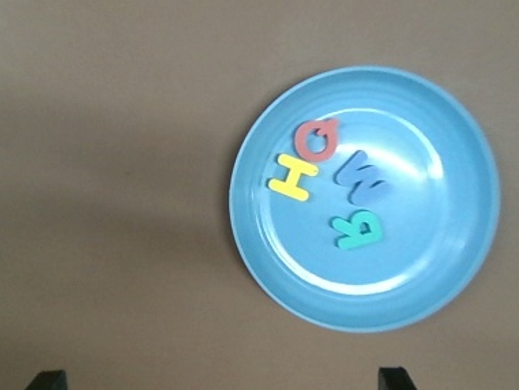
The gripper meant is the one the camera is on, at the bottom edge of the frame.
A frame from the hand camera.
How far would my fingertips travel in a straight line to get to the blue plate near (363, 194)? No need to be exact. Tell me briefly.
Answer:
The gap is 263 millimeters.
